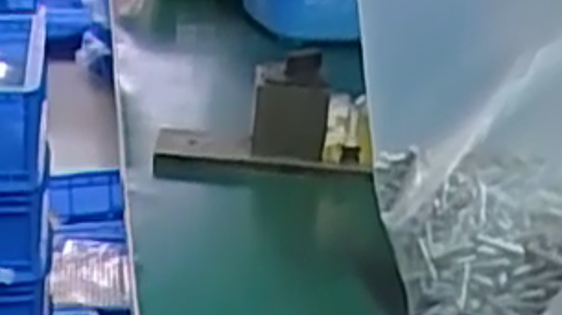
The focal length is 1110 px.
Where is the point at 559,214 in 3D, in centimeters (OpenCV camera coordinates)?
(14.5, 3.0, 59.9)

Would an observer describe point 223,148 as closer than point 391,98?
No

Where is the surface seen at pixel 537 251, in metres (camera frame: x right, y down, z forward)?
(0.128, 0.047, 0.571)

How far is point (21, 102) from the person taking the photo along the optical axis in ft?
3.378

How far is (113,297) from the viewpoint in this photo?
1855 mm

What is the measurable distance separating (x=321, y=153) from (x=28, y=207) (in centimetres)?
40.2

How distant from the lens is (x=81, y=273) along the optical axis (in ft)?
6.497

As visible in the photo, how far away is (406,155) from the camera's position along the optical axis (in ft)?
2.066

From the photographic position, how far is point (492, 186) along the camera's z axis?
1.963 feet

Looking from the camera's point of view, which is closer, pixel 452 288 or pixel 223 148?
pixel 452 288

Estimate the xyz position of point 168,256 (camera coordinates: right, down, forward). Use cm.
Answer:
(-8.2, 7.3, 80.3)

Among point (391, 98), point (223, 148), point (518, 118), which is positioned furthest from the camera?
point (223, 148)

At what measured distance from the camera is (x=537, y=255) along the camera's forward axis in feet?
1.872

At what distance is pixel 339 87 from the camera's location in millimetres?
790

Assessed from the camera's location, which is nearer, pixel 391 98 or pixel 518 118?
pixel 518 118

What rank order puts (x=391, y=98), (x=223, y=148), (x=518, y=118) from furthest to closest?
(x=223, y=148), (x=391, y=98), (x=518, y=118)

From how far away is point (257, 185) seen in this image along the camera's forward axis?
0.810 m

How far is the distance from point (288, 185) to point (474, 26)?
0.271 meters

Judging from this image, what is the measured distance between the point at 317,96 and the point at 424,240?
0.222 m

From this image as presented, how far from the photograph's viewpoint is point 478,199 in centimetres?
58.1

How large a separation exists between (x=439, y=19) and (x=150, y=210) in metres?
0.294

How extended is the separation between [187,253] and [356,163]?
140 mm

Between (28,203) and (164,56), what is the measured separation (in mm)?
270
